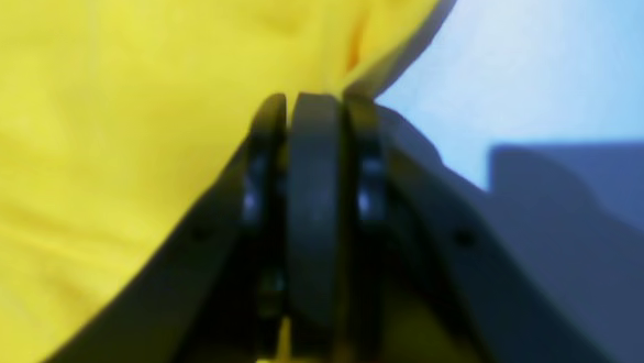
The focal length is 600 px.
### please estimate depth for the surface at (x=593, y=61)
Answer in cm.
~11.3 cm

### What is the distance between the camera and the surface at (x=164, y=119)? Answer in cm.
~14.1 cm

### is the surface at (x=169, y=198) further away than 6 cm from cam
yes

### i need the depth for the surface at (x=520, y=149)
Answer in cm.
~11.9 cm

### Work out which of the surface at (x=437, y=230) and the surface at (x=456, y=34) is closer to the camera.
the surface at (x=437, y=230)

